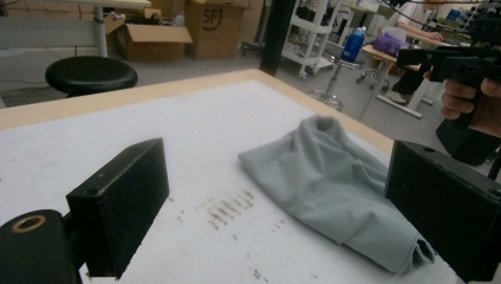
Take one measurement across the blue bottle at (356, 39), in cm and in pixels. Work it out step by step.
Actual size ≈ 24.9 cm
Endpoints: (346, 60), (363, 27)
Size in pixels = √((363 − 346)² + (60 − 27)²) = 37 px
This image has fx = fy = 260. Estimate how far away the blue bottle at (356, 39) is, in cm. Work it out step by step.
Depth = focal length × actual size / size in pixels = 260 × 24.9 / 37 = 175.0 cm
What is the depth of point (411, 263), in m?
0.28
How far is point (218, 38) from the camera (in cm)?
254.0
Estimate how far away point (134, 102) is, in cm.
46.3
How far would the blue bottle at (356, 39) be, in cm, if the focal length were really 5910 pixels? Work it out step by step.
Depth = focal length × actual size / size in pixels = 5910 × 24.9 / 37 = 3977.3 cm
